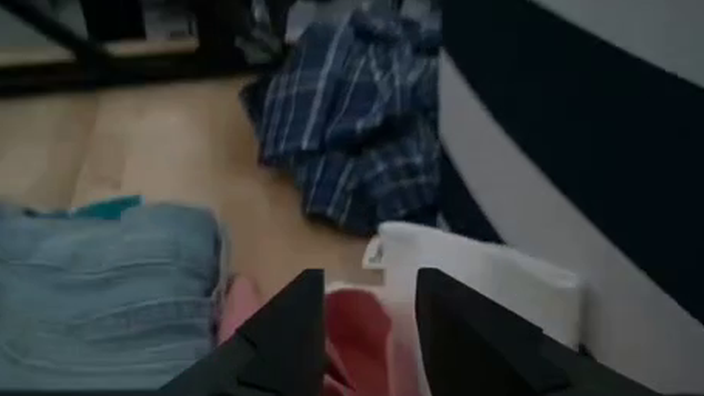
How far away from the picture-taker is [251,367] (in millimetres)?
63

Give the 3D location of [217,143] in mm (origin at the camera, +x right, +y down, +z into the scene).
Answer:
(-151, -61, 556)

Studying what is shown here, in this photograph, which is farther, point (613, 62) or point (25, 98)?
point (25, 98)

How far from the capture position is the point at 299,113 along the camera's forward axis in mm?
471

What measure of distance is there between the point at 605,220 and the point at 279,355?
0.154m

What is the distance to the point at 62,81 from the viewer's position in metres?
0.638

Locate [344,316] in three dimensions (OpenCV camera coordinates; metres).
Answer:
(-0.004, 0.053, 0.226)

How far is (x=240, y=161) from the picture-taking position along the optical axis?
1.729 ft

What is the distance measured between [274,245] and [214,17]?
225 mm

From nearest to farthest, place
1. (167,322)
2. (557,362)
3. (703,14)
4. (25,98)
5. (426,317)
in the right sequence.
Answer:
(557,362) → (426,317) → (703,14) → (167,322) → (25,98)

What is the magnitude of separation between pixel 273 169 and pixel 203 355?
0.915 feet

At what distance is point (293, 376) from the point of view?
2.53 inches

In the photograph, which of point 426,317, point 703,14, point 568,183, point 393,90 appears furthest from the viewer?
point 393,90

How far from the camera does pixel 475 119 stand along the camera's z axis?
0.273m

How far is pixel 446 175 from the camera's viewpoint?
0.340m

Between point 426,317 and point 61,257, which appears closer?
point 426,317

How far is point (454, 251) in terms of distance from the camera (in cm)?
21.1

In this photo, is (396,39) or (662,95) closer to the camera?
(662,95)

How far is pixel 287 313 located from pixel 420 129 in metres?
0.388

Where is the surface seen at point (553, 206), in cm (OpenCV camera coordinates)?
(8.3, 0.4, 21.4)

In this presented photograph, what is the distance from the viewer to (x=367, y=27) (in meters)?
0.522

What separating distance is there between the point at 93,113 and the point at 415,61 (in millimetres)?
403

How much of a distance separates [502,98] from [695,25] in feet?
0.354
